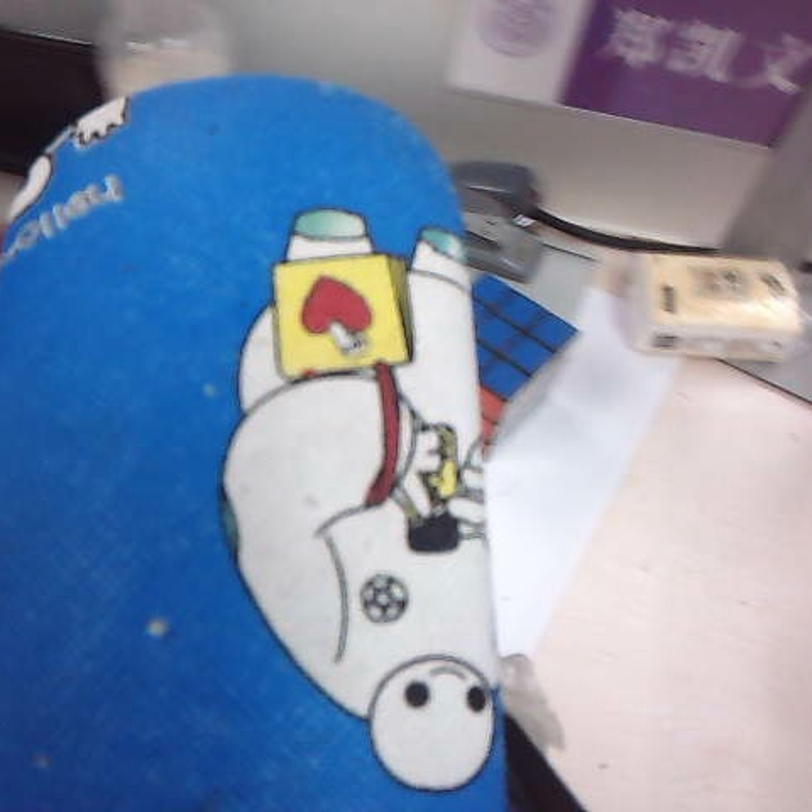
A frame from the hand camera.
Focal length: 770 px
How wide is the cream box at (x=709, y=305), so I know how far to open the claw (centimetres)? 5.9
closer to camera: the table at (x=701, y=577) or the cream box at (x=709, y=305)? table
